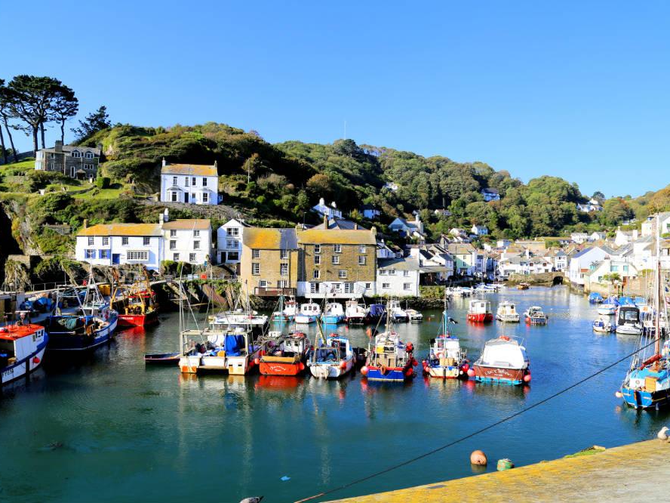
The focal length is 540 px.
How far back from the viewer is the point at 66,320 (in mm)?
34230

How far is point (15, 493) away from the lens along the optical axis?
15.5m

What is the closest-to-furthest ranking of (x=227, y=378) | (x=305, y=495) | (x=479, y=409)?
(x=305, y=495) < (x=479, y=409) < (x=227, y=378)

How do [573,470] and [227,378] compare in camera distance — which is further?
[227,378]

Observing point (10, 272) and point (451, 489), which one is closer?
point (451, 489)

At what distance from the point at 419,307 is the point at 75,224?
131 feet

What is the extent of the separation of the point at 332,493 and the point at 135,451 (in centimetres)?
741

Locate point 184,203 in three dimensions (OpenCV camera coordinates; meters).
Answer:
(-19.09, -6.06, 68.28)

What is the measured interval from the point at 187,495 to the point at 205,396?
9.57 meters

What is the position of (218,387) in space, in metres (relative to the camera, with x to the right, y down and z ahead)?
(-5.63, 6.58, 26.01)

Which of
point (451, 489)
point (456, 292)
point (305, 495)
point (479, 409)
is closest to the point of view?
point (451, 489)

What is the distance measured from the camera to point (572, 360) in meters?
32.7

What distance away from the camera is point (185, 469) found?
56.2ft

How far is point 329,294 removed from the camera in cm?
5218

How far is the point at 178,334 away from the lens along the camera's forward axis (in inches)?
1548

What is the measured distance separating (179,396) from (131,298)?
2486 cm

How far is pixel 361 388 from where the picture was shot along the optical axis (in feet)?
84.7

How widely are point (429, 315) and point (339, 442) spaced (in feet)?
108

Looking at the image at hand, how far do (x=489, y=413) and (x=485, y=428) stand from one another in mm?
2081

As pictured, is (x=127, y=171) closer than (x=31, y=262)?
No

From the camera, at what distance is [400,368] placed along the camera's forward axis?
1048 inches

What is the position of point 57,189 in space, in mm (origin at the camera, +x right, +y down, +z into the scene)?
(-35636, -7989, 69076)

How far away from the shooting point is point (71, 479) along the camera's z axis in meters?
16.3
